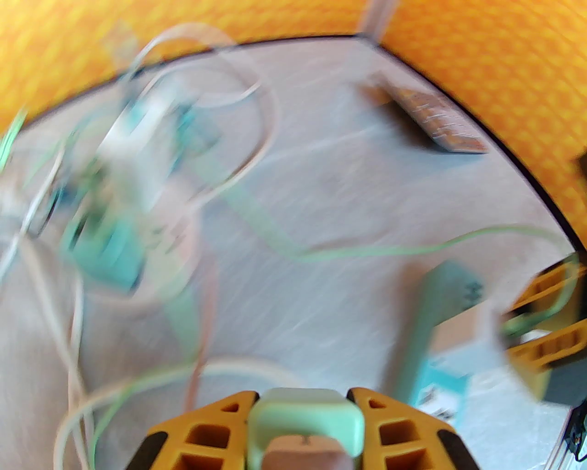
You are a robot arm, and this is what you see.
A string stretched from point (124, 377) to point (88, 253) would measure 9.0 centimetres.
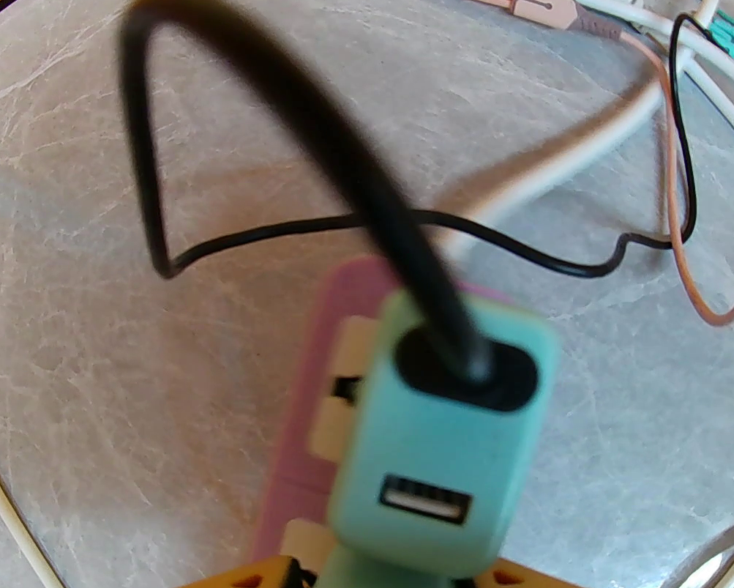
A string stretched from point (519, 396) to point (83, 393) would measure 14.7 centimetres.
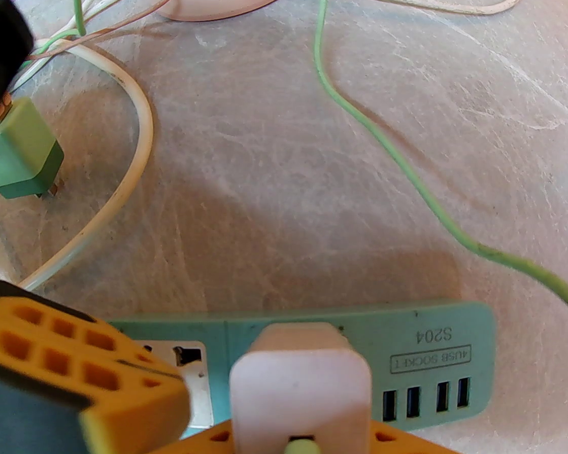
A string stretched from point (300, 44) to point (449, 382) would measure 17.5 centimetres.
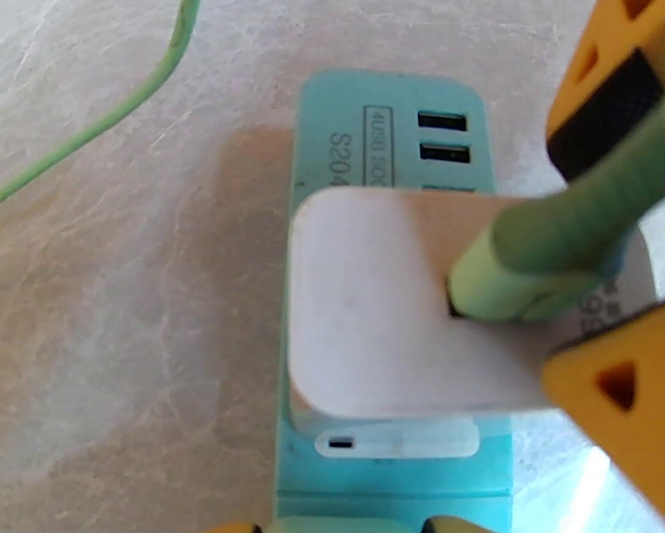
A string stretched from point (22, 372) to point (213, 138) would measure 8.8 centimetres.
